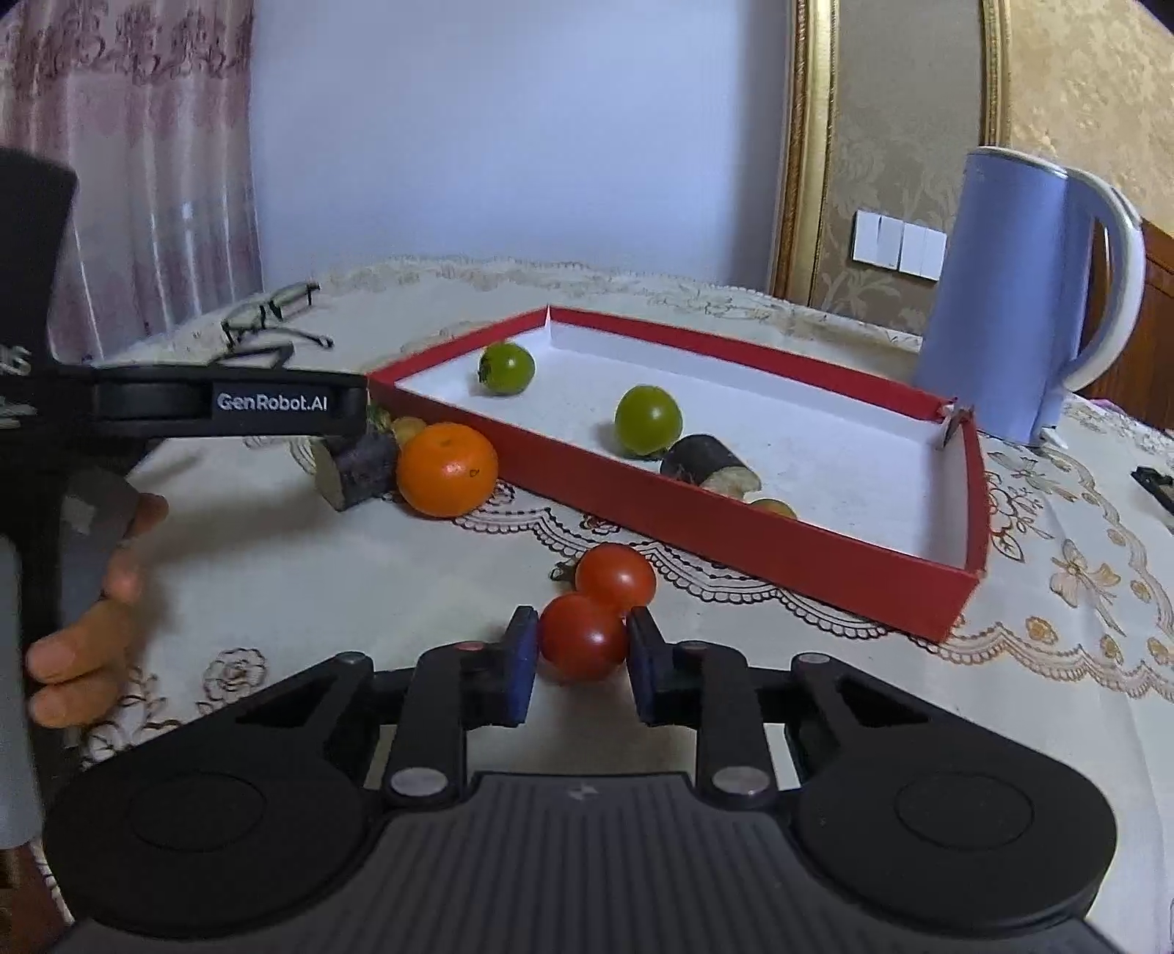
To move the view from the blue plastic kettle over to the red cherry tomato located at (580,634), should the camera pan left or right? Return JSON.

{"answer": "left"}

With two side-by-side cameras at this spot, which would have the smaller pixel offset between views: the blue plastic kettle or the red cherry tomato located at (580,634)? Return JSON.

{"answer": "the blue plastic kettle"}

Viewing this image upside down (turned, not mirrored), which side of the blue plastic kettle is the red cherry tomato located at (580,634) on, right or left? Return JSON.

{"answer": "right"}

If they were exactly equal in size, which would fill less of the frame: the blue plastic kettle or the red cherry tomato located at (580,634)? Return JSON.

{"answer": "the blue plastic kettle"}

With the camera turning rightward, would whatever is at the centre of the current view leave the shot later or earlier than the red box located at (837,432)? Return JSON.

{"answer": "earlier"}

